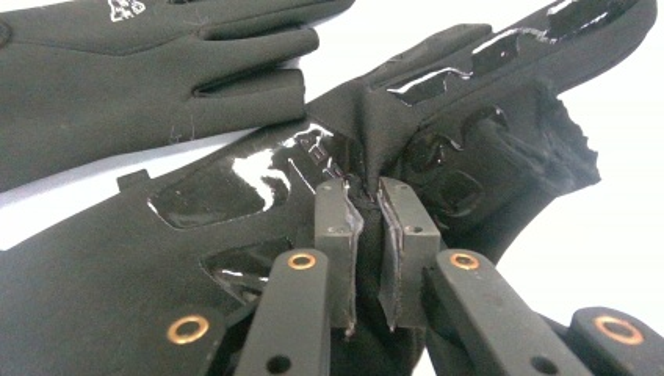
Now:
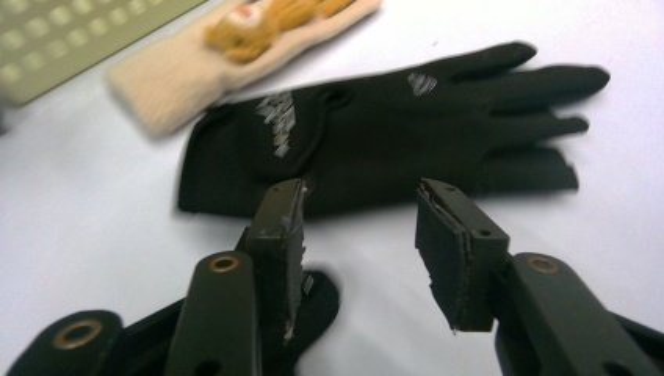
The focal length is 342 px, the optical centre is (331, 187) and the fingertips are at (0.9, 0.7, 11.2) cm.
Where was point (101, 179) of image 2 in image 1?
out of view
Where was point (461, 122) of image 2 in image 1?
[164, 52]
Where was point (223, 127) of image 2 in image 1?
out of view
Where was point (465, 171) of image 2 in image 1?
[164, 115]
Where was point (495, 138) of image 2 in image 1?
[203, 69]
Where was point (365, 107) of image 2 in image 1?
[34, 44]
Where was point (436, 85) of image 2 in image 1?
[145, 6]
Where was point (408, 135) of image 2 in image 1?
[95, 74]
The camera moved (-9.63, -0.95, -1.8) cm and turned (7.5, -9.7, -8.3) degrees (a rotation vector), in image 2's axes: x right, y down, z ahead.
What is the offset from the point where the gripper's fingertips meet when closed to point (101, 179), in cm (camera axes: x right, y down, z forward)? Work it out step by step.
Same point in image 1: out of view, so can't triangulate
Estimated depth ≈ 19.0 cm
Right of the camera = (x − centre x) × depth / focal length = (101 − 331) × 19.0 / 342 = -12.8 cm
Down from the camera = (y − centre y) × depth / focal length = (179 − 187) × 19.0 / 342 = -0.4 cm
Offset = (right, down, depth) − fingertips = (-12.8, -0.4, 19.0) − (0.9, 0.7, 11.2) = (-13.7, -1.1, 7.8) cm
Between the fingers? no
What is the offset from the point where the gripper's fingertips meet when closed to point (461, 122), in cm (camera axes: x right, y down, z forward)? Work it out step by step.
Same point in image 1: (164, 52)
Lens distortion: small
Corrected for the turn = (164, 52) rotated by (-7.5, 9.7, 8.3) degrees = (252, 91)
Shift in x = 252 − 461 = -209 px
Pixels from centre = 252 − 331 = -79 px
Depth = (focal length × move right − pixels from centre × move ahead) / shift = (342 × (-9.63) − (-79) × (-1.8)) / (-209) = (-3293.46 − 142.2) / (-209) = -3435.66 / (-209) = 16.4 cm
Right of the camera = (x − centre x) × depth / focal length = (461 − 331) × 16.4 / 342 = 6.2 cm
Down from the camera = (y − centre y) × depth / focal length = (122 − 187) × 16.4 / 342 = -3.1 cm
Offset = (right, down, depth) − fingertips = (6.2, -3.1, 16.4) − (0.9, 0.7, 11.2) = (5.3, -3.8, 5.2) cm
Between the fingers? no
